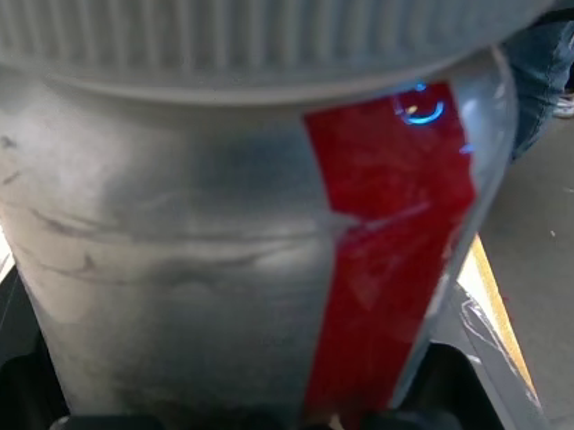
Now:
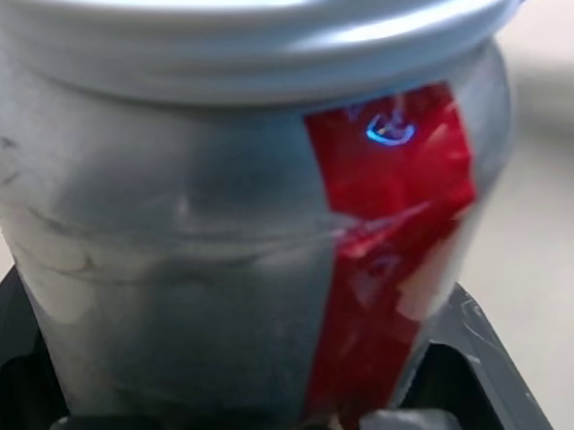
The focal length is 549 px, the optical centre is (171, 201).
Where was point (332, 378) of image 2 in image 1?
on the gripper
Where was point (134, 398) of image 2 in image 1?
on the gripper
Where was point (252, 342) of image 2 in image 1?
moved
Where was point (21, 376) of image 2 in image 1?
on the gripper
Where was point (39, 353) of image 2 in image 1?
on the gripper
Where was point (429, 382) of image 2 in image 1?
on the gripper
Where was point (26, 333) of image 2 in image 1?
on the gripper
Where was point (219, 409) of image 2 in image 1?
on the gripper
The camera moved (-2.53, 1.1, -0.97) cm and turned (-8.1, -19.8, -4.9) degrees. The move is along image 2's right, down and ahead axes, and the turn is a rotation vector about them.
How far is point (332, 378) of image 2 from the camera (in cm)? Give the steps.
Match in image 1: it moves with the camera, so can't triangulate
Estimated depth ≈ 6.7 cm
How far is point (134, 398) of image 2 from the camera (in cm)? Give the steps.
Match in image 1: it moves with the camera, so can't triangulate
Estimated depth ≈ 7.1 cm
